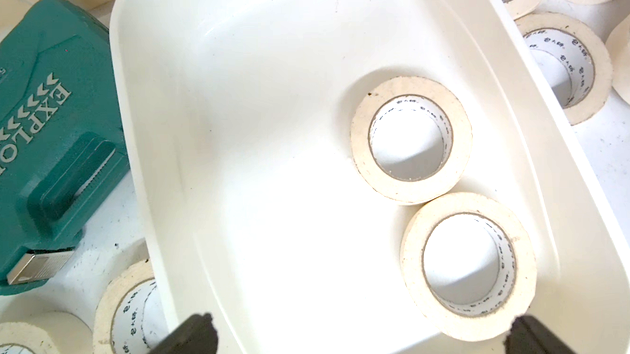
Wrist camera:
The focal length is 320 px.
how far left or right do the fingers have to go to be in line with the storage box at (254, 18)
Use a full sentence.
The sideways correction needed to align the end effector with the storage box at (254, 18) is 127 mm to the left.

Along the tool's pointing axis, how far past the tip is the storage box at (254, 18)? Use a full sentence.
The approach depth from the fingertips to the storage box at (254, 18) is about 338 mm.

